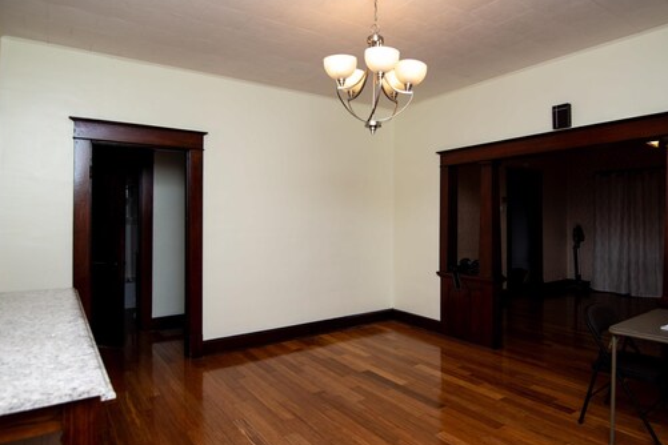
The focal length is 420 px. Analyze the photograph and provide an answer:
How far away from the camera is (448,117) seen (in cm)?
516

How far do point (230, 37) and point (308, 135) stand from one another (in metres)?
1.79

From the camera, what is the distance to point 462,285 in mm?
4953

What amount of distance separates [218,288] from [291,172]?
5.30 ft

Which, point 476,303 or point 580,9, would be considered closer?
point 580,9

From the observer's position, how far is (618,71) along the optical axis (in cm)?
359

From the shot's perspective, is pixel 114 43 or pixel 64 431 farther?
pixel 114 43

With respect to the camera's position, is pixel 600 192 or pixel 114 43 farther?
pixel 600 192

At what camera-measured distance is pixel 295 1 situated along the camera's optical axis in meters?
3.02

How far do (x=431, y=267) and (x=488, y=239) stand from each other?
95cm

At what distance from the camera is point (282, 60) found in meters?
4.15

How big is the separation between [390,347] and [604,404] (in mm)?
2155

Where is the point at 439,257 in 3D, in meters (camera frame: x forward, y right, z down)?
(5.26, 1.35, 0.45)

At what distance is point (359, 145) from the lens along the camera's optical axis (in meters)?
5.73

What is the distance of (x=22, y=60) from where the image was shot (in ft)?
12.2

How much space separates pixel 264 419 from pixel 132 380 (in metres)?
1.53

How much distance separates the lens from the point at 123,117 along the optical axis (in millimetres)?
4123

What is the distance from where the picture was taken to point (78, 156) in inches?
153

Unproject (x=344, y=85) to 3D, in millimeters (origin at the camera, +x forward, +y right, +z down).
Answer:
(2690, 72, -870)

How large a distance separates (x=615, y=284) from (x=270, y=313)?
672 cm

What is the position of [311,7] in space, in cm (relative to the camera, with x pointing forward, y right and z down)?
(308, -16, -156)

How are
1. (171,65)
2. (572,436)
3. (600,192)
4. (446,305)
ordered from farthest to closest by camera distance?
(600,192) → (446,305) → (171,65) → (572,436)

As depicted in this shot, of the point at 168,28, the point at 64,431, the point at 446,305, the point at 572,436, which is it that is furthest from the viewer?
the point at 446,305
